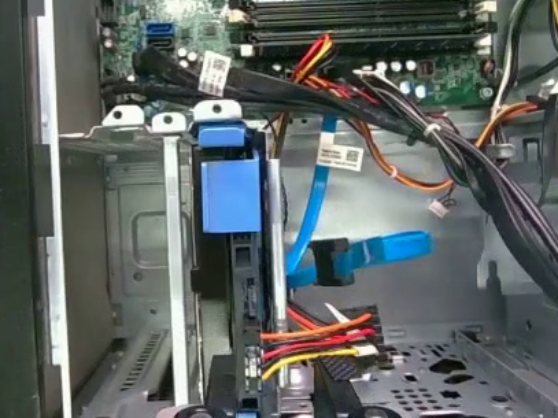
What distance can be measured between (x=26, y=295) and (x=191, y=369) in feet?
0.214

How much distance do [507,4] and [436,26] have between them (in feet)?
0.175

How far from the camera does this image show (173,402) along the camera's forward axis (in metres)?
0.238

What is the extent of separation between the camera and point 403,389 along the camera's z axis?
11.32 inches

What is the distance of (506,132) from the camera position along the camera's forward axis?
323 mm

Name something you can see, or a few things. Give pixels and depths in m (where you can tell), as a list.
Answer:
- disk (231,196): 0.196 m
- red-and-yellow power wire (325,344)

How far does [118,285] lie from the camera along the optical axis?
0.344m

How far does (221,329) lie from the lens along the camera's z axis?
0.669ft

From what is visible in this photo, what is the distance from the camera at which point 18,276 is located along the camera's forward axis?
0.579ft

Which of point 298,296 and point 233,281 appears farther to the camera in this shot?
point 298,296

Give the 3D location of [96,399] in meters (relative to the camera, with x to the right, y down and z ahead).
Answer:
(-0.079, 0.082, 0.236)

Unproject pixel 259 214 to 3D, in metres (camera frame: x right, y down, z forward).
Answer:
(-0.007, 0.002, 0.200)

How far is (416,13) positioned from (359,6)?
3.4 centimetres

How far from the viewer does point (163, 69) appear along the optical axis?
0.886ft

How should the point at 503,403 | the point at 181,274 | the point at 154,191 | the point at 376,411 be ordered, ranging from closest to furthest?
1. the point at 376,411
2. the point at 181,274
3. the point at 503,403
4. the point at 154,191

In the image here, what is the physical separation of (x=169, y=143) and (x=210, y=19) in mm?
160

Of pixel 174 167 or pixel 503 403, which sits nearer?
pixel 174 167

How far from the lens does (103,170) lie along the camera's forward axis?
339mm
